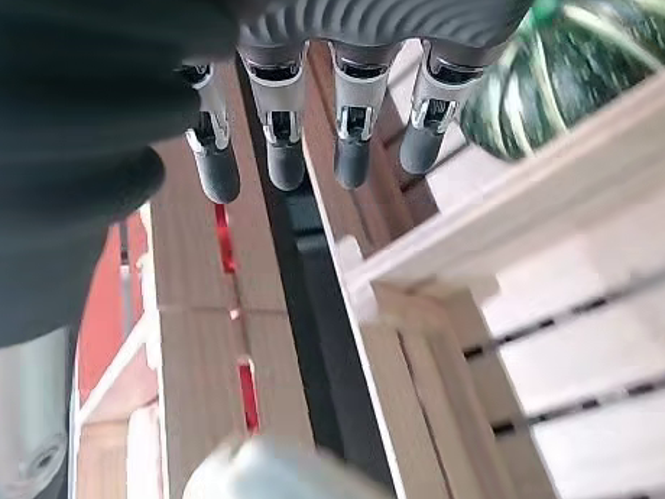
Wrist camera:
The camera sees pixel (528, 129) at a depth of 40.5 centimeters.
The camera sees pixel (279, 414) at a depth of 39.1 centimeters.
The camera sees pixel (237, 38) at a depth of 7.1 centimeters.
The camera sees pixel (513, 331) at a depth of 48.6 centimeters.
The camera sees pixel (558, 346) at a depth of 45.7 centimeters.
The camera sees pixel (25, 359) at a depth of 6.5 centimeters.
